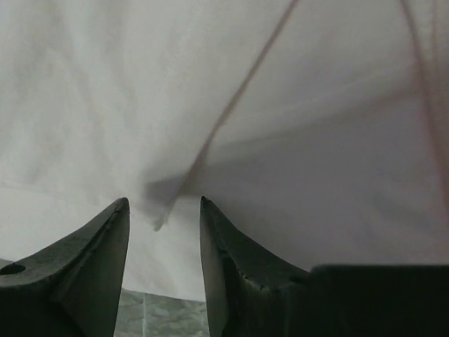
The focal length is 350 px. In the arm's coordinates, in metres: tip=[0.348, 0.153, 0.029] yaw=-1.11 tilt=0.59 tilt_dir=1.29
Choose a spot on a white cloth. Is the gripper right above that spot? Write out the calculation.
White cloth: pixel (275, 86)
Going straight down, the gripper lands at: (180, 190)
Offset right in the picture ≈ 0.037 m
Offset up in the picture ≈ 0.053 m
Picture right, in the arm's axes = (cos(yaw), sin(yaw)) = (cos(-1.11), sin(-1.11)) = (0.445, -0.896)
Picture up, in the arm's axes = (-sin(yaw), cos(yaw)) = (0.896, 0.445)
Move = offset right * picture right + offset up * picture up = 0.037 * (0.445, -0.896) + 0.053 * (0.896, 0.445) = (0.064, -0.010) m
Target = tip + move = (0.348, 0.153) + (0.064, -0.010) = (0.412, 0.143) m
Length of the move = sqrt(0.064^2 + (-0.010)^2) = 0.065 m
Lined up (within 0.02 m)? 0.065 >= 0.02, so no
